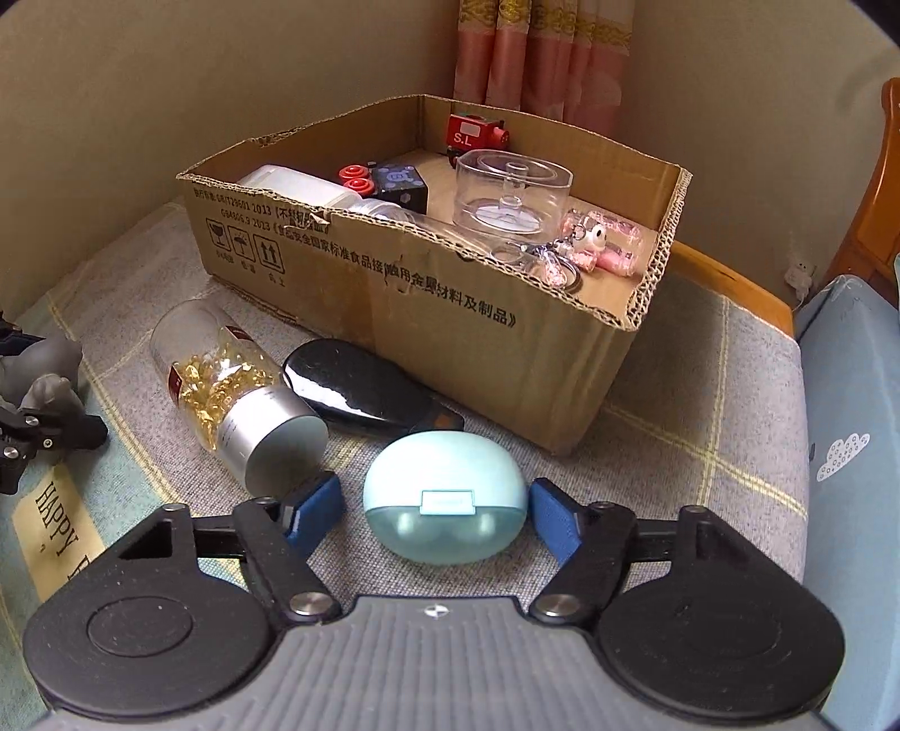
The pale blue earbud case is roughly 58 mm across.
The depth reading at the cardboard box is 144 mm.
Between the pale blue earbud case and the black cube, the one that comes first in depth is the pale blue earbud case.
